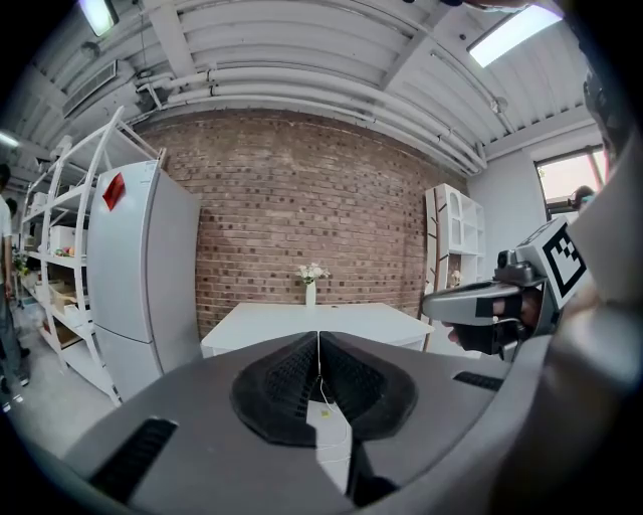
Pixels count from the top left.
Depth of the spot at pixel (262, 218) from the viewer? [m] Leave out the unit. 1.1
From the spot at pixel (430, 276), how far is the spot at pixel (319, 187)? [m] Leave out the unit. 1.4
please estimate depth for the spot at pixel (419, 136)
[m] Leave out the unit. 1.3
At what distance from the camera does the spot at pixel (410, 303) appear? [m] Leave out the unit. 1.4
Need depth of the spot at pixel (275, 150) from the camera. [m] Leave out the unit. 1.1
